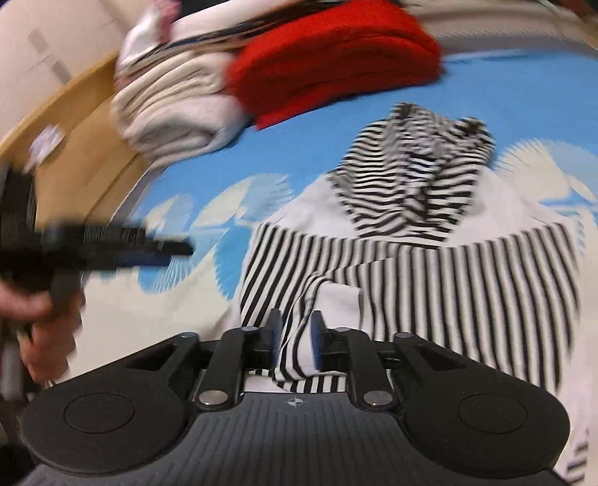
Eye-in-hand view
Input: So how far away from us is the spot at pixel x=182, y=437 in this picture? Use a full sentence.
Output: The depth of the spot at pixel x=182, y=437 is 4.3 cm.
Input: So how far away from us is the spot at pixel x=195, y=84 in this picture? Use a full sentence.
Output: The depth of the spot at pixel x=195, y=84 is 71.3 cm.
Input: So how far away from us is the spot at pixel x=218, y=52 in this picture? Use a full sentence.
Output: The depth of the spot at pixel x=218, y=52 is 66.1 cm.
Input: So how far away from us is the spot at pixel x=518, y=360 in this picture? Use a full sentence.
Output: The depth of the spot at pixel x=518, y=360 is 17.2 cm.
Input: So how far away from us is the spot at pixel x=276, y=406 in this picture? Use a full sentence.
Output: The depth of the spot at pixel x=276, y=406 is 5.5 cm.
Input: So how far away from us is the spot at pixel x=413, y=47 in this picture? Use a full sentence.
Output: The depth of the spot at pixel x=413, y=47 is 45.7 cm.
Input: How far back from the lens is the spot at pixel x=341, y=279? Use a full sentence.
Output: The spot at pixel x=341, y=279 has a depth from the camera of 31.7 cm.
